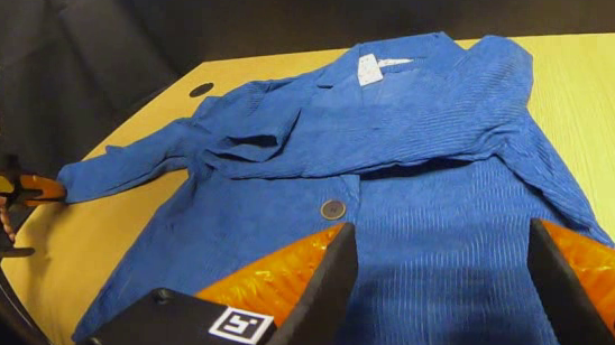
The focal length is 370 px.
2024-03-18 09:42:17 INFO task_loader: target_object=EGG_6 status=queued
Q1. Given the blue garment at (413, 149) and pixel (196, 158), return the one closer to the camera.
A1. blue garment at (413, 149)

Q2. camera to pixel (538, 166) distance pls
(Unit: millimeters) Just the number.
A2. 255

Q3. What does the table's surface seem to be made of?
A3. Light wood or wood-effect laminate

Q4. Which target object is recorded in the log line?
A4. The target object recorded is EGG_6.

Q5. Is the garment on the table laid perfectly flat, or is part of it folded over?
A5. Partly folded over

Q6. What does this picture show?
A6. A blue ribbed garment lies partly folded on a light wooden table, with black and orange gripper fingers in the foreground and another gripper at the left holding a sleeve.

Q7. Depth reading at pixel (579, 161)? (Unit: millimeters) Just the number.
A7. 245

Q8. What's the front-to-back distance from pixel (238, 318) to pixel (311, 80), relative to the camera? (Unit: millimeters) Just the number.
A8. 457

